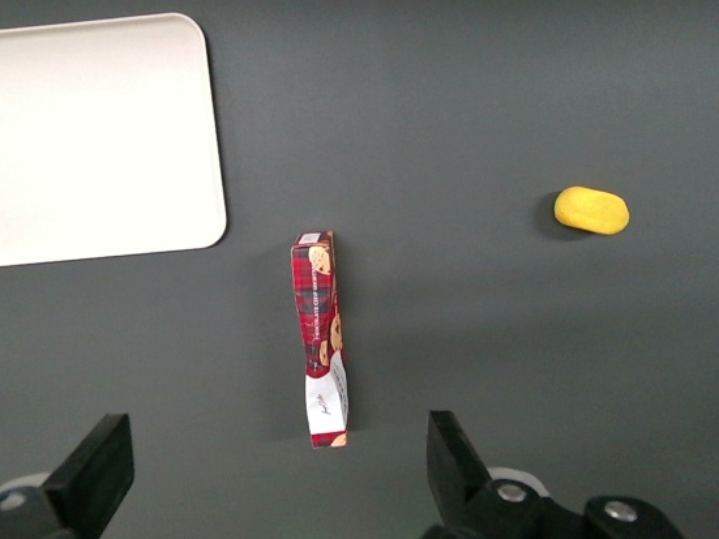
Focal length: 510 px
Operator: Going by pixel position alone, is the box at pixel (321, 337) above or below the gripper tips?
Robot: above
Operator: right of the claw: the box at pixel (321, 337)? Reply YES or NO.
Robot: YES
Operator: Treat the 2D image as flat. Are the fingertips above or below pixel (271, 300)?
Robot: below
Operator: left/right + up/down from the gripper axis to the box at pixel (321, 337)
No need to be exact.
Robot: 1 in to the right / 4 in down
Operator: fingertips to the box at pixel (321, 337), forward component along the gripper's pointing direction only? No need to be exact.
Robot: approx. 14 in
